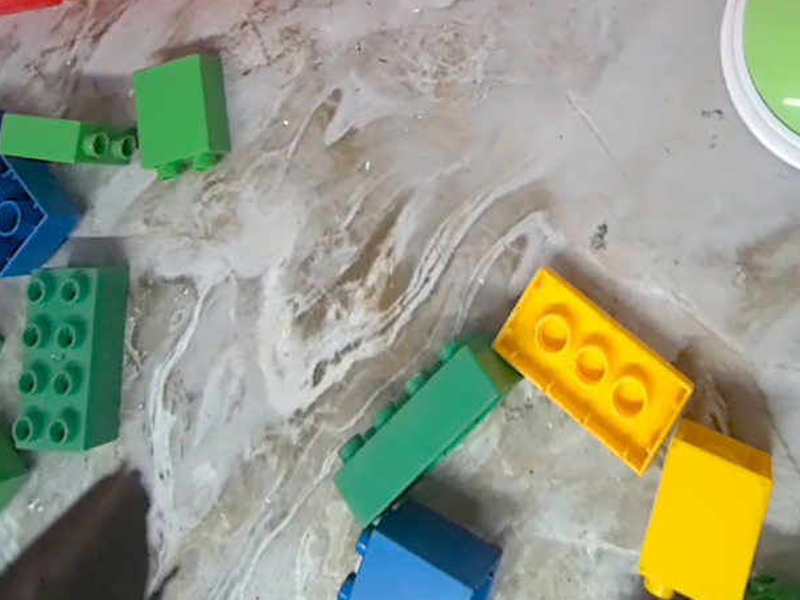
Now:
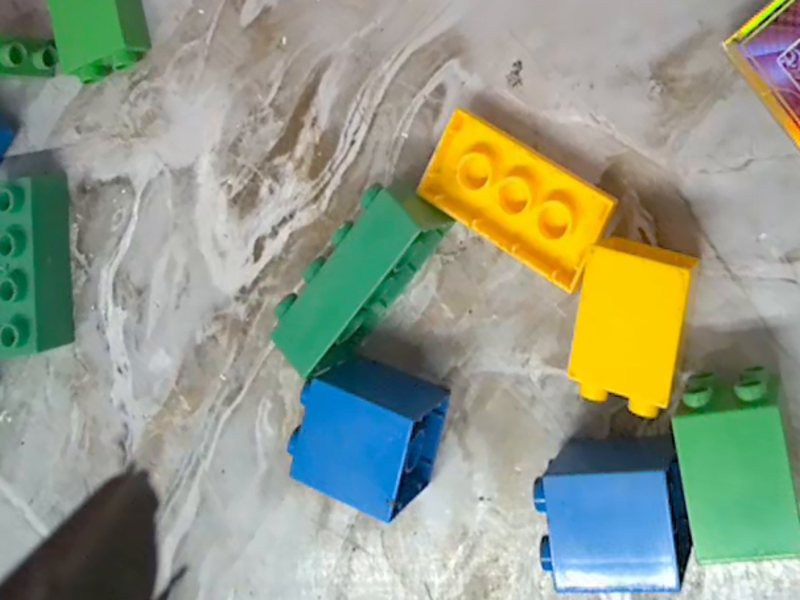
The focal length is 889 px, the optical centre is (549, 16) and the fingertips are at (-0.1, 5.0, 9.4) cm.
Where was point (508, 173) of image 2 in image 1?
[586, 341]
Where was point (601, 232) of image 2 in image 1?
[676, 416]
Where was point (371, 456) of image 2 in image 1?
out of view
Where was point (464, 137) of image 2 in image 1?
[544, 296]
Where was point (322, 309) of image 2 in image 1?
[389, 457]
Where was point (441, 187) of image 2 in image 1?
[516, 345]
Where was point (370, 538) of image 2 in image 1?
out of view
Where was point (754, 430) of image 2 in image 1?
out of view
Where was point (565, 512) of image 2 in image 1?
out of view
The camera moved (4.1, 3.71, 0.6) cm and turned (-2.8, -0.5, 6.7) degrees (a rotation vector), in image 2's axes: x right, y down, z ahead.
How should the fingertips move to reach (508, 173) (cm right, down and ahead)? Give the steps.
Same point in image 1: (586, 341)
Lens distortion: small
Without the rotation = (586, 341) rotated by (2.8, 0.5, -6.7) degrees = (628, 286)
Shift in x = 628 - 508 = 120 px
Pixels from centre = 628 - 549 = 79 px
Depth = (focal length * move right - pixels from centre * move ahead) / shift = (889 * 4.1 - 79 * 0.6) / 120 = (3644.9 - 47.4) / 120 = 3597.5 / 120 = 30.0 cm
Right of the camera ~ -1.4 cm
Down from the camera ~ 4.9 cm
From the fingertips = (right, down, depth) - fingertips = (-1.4, 4.9, 30.0) - (-0.1, 5.0, 9.4) = (-1.3, -0.1, 20.6) cm
Between the fingers? no
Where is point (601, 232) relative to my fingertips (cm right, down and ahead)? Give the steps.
Same point in image 1: (676, 416)
Lens distortion: small
Without the rotation = (676, 416) rotated by (2.8, 0.5, -6.7) degrees = (724, 348)
Shift in x = 724 - 601 = 123 px
Pixels from centre = 724 - 549 = 175 px
Depth = (focal length * move right - pixels from centre * move ahead) / shift = (889 * 4.1 - 175 * 0.6) / 123 = (3644.9 - 105) / 123 = 3539.9 / 123 = 28.8 cm
Right of the camera ~ 1.7 cm
Down from the camera ~ 6.6 cm
From the fingertips = (right, down, depth) - fingertips = (1.7, 6.6, 28.8) - (-0.1, 5.0, 9.4) = (1.8, 1.6, 19.4) cm
Between the fingers? no
